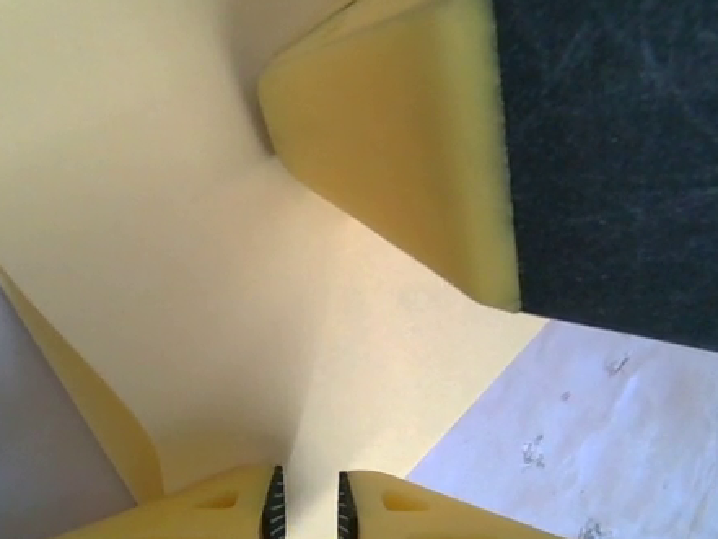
The TCP must translate sideways to align with the yellow sheet located at column 74, row 93, by 2.8 cm to the left.
Looking down the gripper's axis, the fingertips are behind the yellow sheet located at column 74, row 93 by 0.7 cm.
